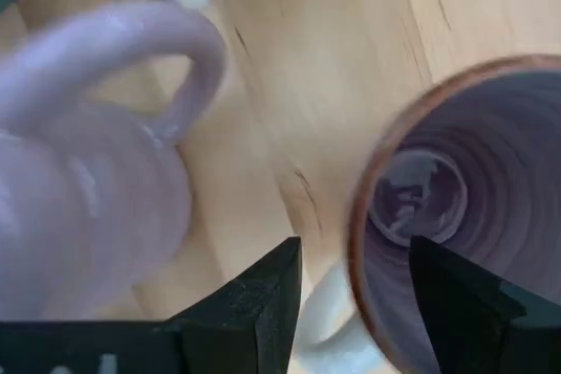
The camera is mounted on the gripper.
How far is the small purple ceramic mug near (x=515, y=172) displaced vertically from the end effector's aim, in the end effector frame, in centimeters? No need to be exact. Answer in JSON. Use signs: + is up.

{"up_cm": 2}

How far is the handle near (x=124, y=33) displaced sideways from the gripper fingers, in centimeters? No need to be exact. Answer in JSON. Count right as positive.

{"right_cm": -6}

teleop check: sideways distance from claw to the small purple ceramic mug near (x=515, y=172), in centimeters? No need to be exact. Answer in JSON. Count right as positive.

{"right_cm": 6}

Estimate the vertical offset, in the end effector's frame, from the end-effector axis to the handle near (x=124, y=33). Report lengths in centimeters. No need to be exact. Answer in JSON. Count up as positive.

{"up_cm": 6}

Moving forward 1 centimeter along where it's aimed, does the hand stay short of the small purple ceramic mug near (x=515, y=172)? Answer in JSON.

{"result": true}

